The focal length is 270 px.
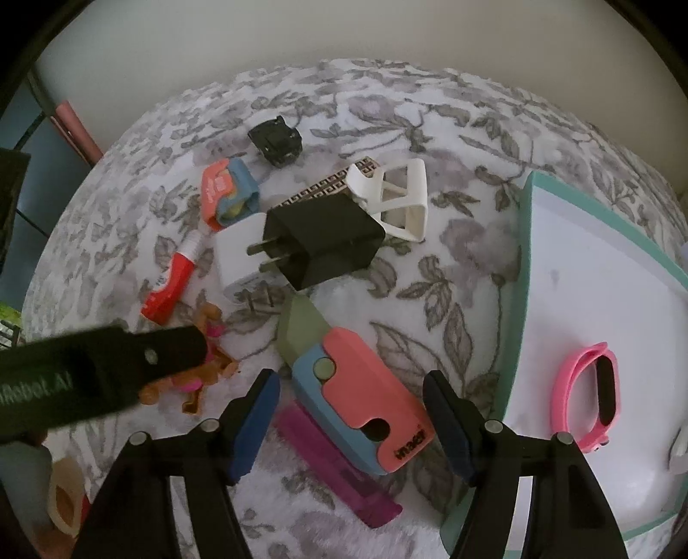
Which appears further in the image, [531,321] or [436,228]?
[436,228]

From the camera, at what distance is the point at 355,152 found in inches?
7.70

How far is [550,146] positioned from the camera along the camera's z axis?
176 mm

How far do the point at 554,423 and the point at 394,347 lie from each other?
10.4 centimetres

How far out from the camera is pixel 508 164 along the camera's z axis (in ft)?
0.564

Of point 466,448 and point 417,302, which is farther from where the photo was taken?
point 417,302

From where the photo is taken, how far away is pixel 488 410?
11.7 cm

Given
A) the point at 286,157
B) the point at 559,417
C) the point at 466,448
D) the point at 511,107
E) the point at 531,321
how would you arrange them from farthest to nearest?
the point at 511,107
the point at 286,157
the point at 531,321
the point at 559,417
the point at 466,448

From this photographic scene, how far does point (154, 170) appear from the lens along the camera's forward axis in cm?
25.1

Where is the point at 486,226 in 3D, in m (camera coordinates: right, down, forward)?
(0.093, -0.052, 0.156)

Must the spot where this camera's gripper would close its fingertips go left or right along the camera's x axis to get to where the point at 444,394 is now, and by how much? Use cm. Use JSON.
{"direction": "right", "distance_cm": 3.3}

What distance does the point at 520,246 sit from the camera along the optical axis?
148 mm

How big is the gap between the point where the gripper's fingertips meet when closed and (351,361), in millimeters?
15

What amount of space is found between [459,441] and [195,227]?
0.228m

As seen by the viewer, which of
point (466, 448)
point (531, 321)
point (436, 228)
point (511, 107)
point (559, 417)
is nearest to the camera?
point (466, 448)

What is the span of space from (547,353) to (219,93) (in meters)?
0.573

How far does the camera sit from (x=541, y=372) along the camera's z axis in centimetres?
11.7

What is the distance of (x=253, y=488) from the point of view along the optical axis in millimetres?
116

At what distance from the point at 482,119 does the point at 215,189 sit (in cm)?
25.0

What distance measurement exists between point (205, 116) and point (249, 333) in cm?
37.1

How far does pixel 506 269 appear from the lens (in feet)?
0.472

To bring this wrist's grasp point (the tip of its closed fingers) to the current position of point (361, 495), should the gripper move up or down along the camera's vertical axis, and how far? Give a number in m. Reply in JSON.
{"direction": "down", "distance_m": 0.057}

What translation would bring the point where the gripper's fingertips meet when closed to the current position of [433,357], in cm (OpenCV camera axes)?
(4.3, -0.8, 0.4)

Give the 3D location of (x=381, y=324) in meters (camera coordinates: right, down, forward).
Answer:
(0.017, 0.011, 0.143)

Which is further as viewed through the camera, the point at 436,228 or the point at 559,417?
the point at 436,228

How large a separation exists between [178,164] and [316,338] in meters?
0.267

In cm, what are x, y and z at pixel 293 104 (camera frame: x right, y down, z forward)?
(-6.6, -23.5, 24.3)
